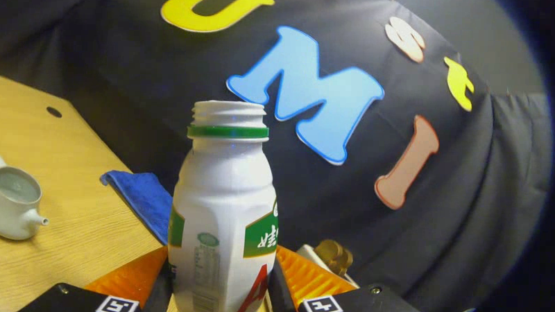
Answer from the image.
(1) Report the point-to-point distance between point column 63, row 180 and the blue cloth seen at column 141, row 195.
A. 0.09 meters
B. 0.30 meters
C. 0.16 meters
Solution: C. 0.16 meters
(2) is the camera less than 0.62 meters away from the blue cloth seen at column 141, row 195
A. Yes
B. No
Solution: A. Yes
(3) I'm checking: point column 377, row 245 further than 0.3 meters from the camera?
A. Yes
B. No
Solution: A. Yes
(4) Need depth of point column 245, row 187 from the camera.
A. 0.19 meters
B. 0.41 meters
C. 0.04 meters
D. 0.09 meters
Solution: D. 0.09 meters
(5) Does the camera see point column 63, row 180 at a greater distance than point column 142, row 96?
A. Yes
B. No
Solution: B. No
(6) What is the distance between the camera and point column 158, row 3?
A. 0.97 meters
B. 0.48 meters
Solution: B. 0.48 meters
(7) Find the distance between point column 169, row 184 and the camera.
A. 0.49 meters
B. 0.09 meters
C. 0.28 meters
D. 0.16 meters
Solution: A. 0.49 meters
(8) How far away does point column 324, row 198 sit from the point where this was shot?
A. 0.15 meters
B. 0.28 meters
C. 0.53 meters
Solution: C. 0.53 meters
